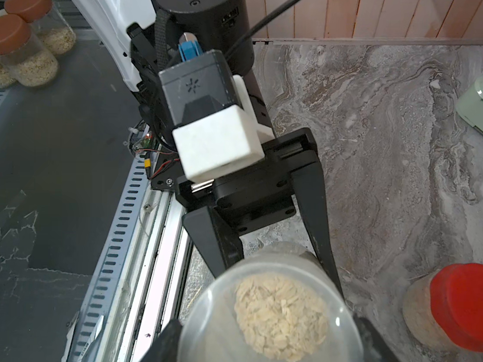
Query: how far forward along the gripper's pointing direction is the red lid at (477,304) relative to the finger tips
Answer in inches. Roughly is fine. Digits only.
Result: 5
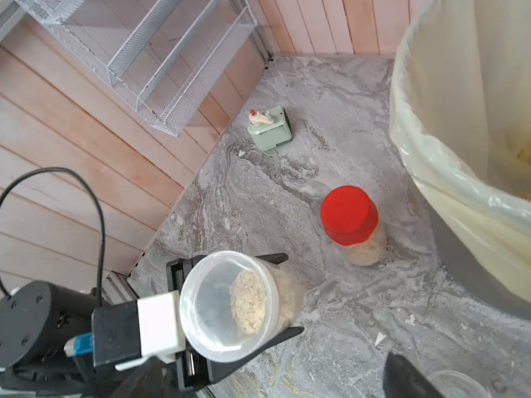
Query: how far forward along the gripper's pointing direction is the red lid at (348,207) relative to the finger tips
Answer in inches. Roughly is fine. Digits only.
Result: 10
